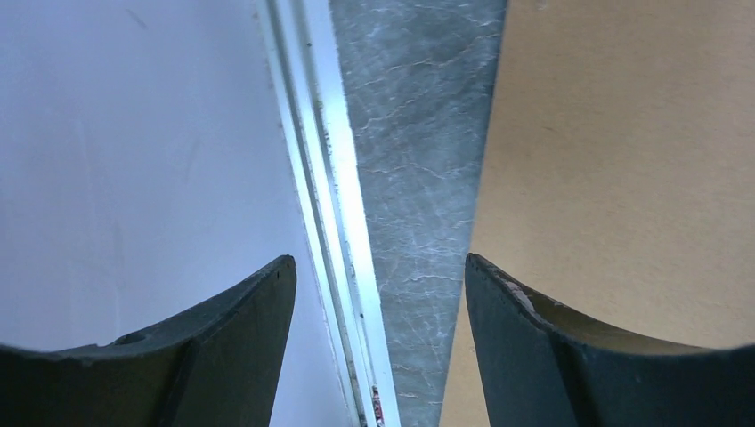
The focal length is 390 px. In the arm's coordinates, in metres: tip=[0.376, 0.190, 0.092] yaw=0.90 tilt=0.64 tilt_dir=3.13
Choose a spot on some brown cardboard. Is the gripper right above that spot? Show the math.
Brown cardboard: pixel (614, 224)
Where the gripper would land: (438, 198)
Error right in the image ≈ 0.088 m
Error up in the image ≈ -0.002 m
Image right, in the arm's axes = (cos(yaw), sin(yaw)) = (cos(0.90), sin(0.90)) = (0.622, 0.783)
Image up, in the arm's axes = (-sin(yaw), cos(yaw)) = (-0.783, 0.622)
Move = error right × image right + error up × image up = 0.088 × (0.622, 0.783) + (-0.002) × (-0.783, 0.622) = (0.056, 0.068) m
Target = tip + move = (0.376, 0.190) + (0.056, 0.068) = (0.432, 0.258) m
Distance to move = √(0.056² + 0.068²) = 0.088 m
Lined up (within 0.02 m)? 0.088 ≥ 0.02, so no
